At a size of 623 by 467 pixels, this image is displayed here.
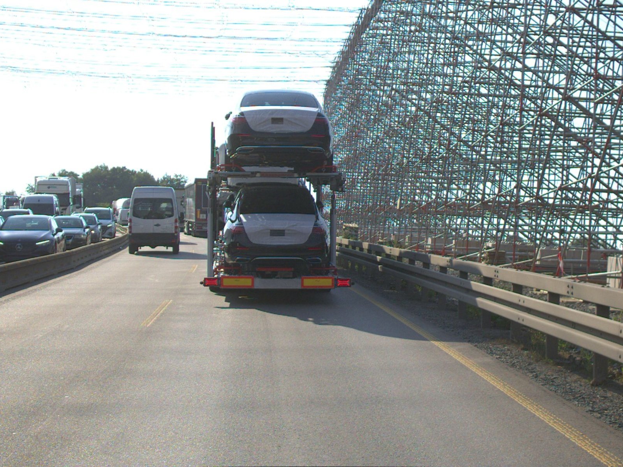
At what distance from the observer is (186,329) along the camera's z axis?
17712 mm

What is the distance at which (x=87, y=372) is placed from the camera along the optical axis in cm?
1291

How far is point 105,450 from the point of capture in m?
8.60

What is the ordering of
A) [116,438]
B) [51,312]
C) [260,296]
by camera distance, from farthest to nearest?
[260,296] > [51,312] > [116,438]

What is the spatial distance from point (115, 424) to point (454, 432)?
245cm

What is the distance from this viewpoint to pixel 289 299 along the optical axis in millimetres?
24491

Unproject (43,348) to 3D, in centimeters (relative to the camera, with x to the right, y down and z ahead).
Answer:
(-305, 130, 1516)

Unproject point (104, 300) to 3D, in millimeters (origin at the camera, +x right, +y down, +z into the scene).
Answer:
(-3656, 1168, 23508)

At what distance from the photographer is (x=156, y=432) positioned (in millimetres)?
9416

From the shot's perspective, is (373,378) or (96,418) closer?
(96,418)

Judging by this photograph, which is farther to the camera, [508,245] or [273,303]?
[508,245]

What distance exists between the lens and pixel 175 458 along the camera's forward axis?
832 cm

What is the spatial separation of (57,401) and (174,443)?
2.22 metres

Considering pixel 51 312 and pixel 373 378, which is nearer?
pixel 373 378

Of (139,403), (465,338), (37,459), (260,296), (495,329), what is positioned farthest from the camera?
(260,296)

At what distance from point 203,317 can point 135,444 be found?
1108 centimetres

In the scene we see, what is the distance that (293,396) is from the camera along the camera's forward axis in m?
11.2

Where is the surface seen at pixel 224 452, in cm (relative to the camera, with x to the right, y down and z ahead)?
(-56, 140, 858)

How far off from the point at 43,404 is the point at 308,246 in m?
11.9

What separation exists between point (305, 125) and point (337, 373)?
9.83 metres

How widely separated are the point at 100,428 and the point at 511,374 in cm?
484

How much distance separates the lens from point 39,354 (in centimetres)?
1442

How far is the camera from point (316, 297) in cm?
2520
